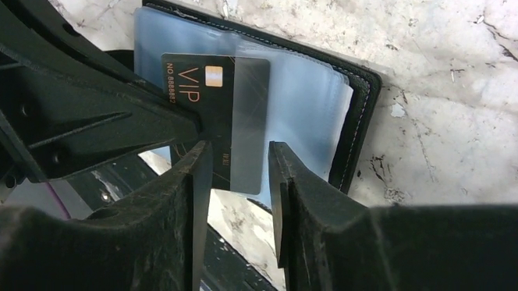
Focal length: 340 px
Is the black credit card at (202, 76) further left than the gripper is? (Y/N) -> Y
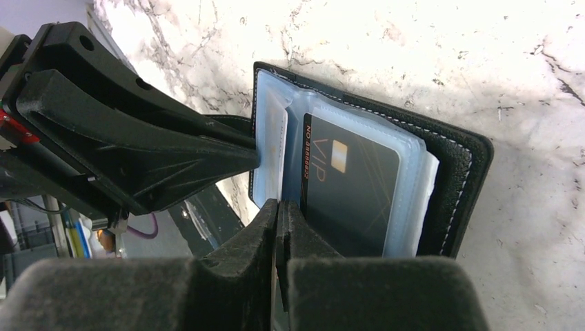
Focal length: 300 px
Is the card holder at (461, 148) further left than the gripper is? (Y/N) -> N
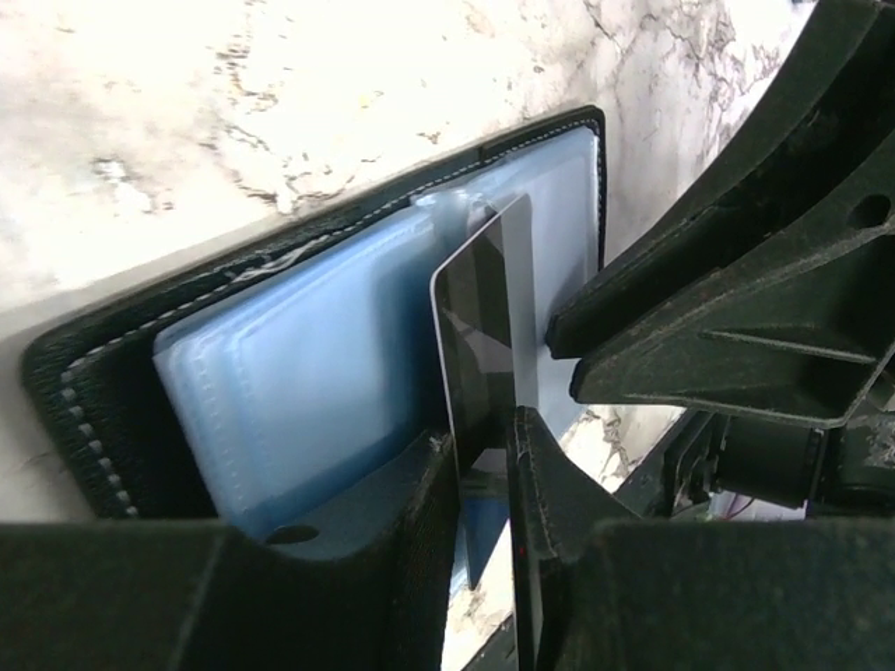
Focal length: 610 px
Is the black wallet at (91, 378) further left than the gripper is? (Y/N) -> Y
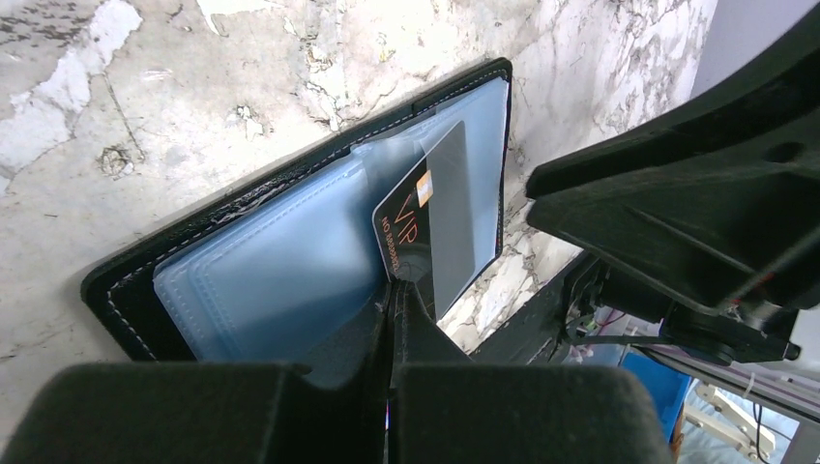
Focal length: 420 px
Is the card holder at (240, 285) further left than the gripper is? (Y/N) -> Y
